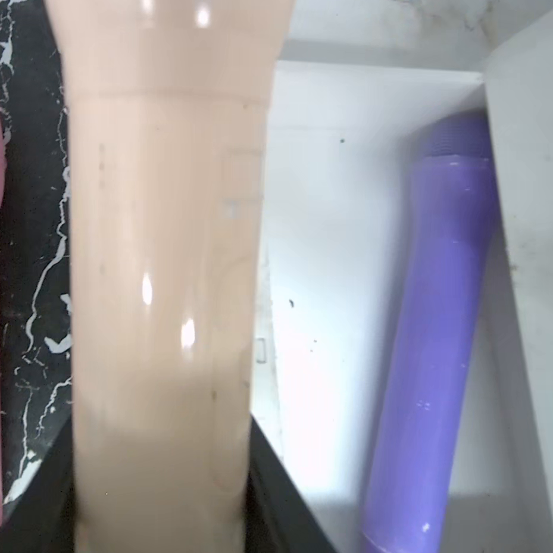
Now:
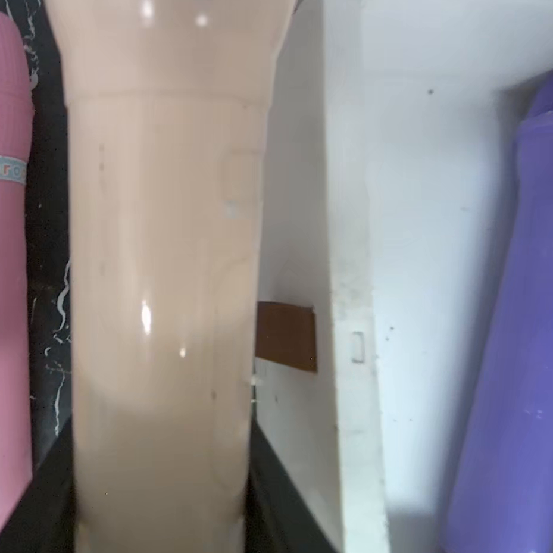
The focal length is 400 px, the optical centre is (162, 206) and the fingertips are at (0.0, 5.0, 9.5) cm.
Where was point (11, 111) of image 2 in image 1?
out of view
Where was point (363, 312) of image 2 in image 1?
[264, 322]
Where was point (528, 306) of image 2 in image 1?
[416, 317]
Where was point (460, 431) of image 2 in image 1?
[378, 430]
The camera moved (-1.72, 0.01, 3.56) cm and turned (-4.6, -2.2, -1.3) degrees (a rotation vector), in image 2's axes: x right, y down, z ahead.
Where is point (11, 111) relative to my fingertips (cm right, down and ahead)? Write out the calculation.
In image 1: out of view, so can't triangulate
Depth ≈ 16.8 cm
Right of the camera ≈ -6.4 cm
Down from the camera ≈ -3.7 cm
Offset = (right, down, depth) - fingertips = (-6.4, -3.7, 16.8) - (0.0, 5.0, 9.5) = (-6.4, -8.7, 7.3) cm
Between the fingers? no
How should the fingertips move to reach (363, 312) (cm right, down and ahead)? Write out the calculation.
In image 1: (264, 322)
Lens distortion: small
Corrected for the turn = (264, 322) rotated by (4.6, 2.2, 1.3) degrees = (276, 291)
Disparity in x = 276 - 363 = -87 px
Pixels from centre = 276 - 162 = 114 px
Depth = (focal length * move right - pixels from centre * move ahead) / disparity = (400 * (-1.72) - 114 * 3.56) / (-87) = (-688 - 405.84) / (-87) = -1093.84 / (-87) = 12.6 cm
Right of the camera ≈ 6.4 cm
Down from the camera ≈ 3.1 cm
Offset = (right, down, depth) - fingertips = (6.4, 3.1, 12.6) - (0.0, 5.0, 9.5) = (6.4, -1.9, 3.1) cm
Between the fingers? no
